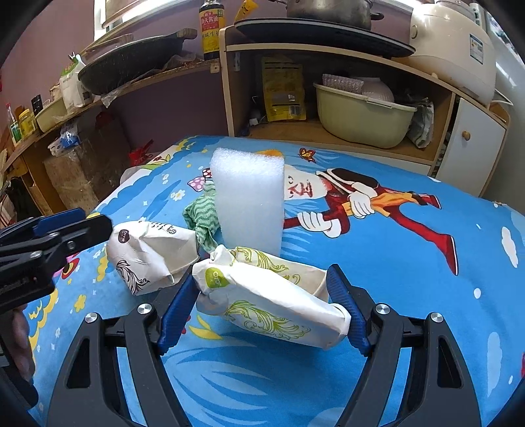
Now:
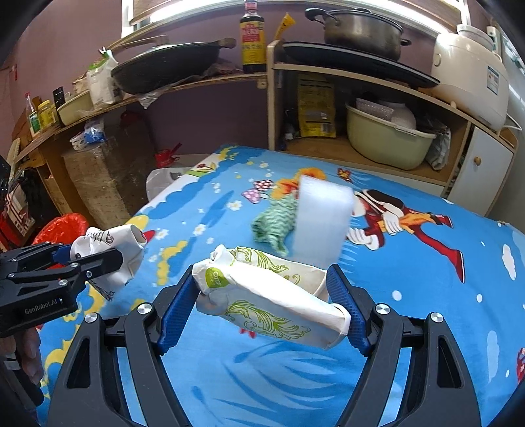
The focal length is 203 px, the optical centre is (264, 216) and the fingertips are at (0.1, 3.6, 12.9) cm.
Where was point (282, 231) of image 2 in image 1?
[212, 222]
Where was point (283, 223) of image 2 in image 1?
[214, 213]
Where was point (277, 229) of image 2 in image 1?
[206, 220]
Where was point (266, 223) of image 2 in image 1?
[195, 213]
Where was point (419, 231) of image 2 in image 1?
[397, 213]
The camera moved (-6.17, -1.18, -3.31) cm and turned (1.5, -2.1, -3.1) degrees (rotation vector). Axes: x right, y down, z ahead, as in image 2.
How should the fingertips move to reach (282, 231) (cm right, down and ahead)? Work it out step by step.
In image 1: (212, 222)
Lens distortion: small
Without the rotation = (212, 222) rotated by (-1.5, 2.1, 3.1) degrees = (219, 225)
Shift in x = 219 - 282 = -63 px
Pixels from centre = 219 - 264 = -45 px
Depth = (focal length * move right - pixels from centre * move ahead) / shift = (203 * (-6.17) - (-45) * (-3.31)) / (-63) = (-1252.51 - 148.95) / (-63) = -1401.46 / (-63) = 22.2 cm
Right of the camera = (x - centre x) * depth / focal length = (282 - 264) * 22.2 / 203 = 2.0 cm
Down from the camera = (y - centre y) * depth / focal length = (231 - 216) * 22.2 / 203 = 1.6 cm
Offset = (right, down, depth) - fingertips = (2.0, 1.6, 22.2) - (0.1, 3.6, 12.9) = (1.9, -2.0, 9.3) cm
Is that point where the fingertips would close? no
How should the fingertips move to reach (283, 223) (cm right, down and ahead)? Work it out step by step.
In image 1: (214, 213)
Lens distortion: small
Without the rotation = (214, 213) rotated by (-1.5, 2.1, 3.1) degrees = (222, 216)
Shift in x = 222 - 283 = -61 px
Pixels from centre = 222 - 264 = -42 px
Depth = (focal length * move right - pixels from centre * move ahead) / shift = (203 * (-6.17) - (-42) * (-3.31)) / (-61) = (-1252.51 - 139.02) / (-61) = -1391.53 / (-61) = 22.8 cm
Right of the camera = (x - centre x) * depth / focal length = (283 - 264) * 22.8 / 203 = 2.1 cm
Down from the camera = (y - centre y) * depth / focal length = (223 - 216) * 22.8 / 203 = 0.8 cm
Offset = (right, down, depth) - fingertips = (2.1, 0.8, 22.8) - (0.1, 3.6, 12.9) = (2.0, -2.8, 9.9) cm
Is that point where the fingertips would close? no
